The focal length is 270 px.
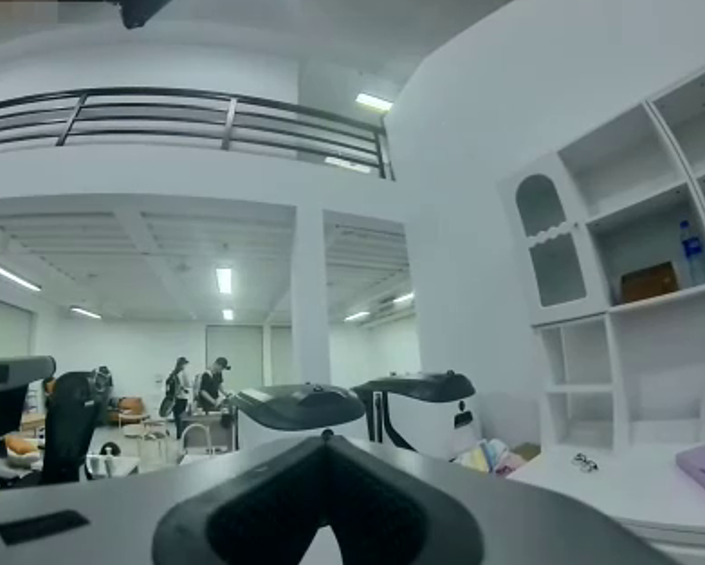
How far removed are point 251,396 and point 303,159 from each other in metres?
2.387

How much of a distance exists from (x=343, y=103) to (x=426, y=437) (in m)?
5.048

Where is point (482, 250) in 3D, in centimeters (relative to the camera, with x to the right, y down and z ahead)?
(84.2, -21.7, 170.1)

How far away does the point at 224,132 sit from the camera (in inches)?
88.73

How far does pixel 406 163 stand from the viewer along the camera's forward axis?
2.529 meters

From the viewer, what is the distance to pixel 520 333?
1.405 m

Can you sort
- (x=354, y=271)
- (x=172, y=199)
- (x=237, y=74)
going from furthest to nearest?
(x=354, y=271) → (x=237, y=74) → (x=172, y=199)

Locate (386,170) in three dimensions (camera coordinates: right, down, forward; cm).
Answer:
(38.9, -124.5, 295.0)

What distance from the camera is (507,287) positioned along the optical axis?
4.958 feet

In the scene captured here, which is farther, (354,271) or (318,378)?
(354,271)

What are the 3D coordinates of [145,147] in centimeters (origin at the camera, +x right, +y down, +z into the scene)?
(-158.6, -109.3, 169.0)

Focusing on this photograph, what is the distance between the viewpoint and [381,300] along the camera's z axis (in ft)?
20.324

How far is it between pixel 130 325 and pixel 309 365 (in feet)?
21.238

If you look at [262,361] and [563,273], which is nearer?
[563,273]

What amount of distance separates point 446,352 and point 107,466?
8.374 ft

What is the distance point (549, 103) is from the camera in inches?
48.10

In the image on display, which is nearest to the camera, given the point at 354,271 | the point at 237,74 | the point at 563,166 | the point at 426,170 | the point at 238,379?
the point at 563,166

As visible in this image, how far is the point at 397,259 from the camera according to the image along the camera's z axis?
13.092ft

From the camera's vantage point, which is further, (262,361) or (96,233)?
(262,361)

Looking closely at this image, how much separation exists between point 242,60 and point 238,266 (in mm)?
2818

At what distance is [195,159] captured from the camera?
1.845 metres

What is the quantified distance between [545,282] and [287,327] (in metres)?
6.498

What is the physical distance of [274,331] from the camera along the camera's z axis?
264.40 inches
